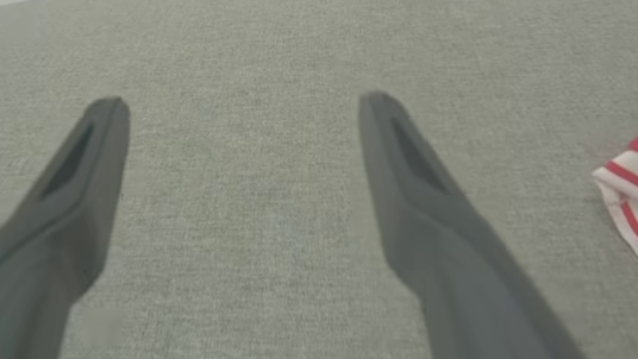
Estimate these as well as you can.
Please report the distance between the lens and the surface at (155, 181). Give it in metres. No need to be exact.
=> 0.28 m.
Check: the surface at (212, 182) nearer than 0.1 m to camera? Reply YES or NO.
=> NO.
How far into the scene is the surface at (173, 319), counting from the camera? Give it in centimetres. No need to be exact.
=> 23 cm.
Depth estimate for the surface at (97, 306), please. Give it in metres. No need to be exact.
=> 0.24 m.
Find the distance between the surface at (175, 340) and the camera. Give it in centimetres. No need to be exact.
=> 22 cm.
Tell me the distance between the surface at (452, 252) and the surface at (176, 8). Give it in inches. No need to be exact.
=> 16 in.
